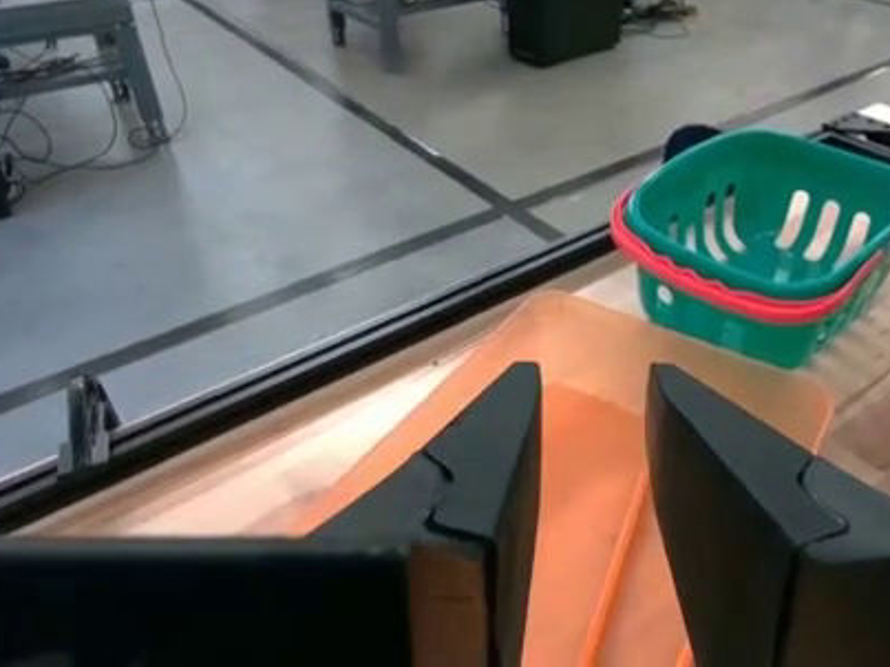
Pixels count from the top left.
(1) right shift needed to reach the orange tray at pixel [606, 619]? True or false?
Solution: True.
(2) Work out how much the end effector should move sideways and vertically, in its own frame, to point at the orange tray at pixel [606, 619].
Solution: Right by 22mm / down by 219mm.
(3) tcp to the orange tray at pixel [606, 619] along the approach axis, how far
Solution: 171mm.
